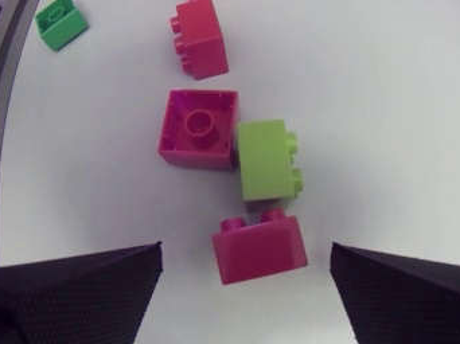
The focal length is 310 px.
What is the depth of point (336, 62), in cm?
16.3
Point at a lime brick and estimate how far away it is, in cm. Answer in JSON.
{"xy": [269, 159], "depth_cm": 11.7}
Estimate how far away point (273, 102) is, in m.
0.16
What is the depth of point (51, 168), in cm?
15.3
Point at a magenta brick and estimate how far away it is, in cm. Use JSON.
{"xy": [258, 245], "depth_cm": 10.8}
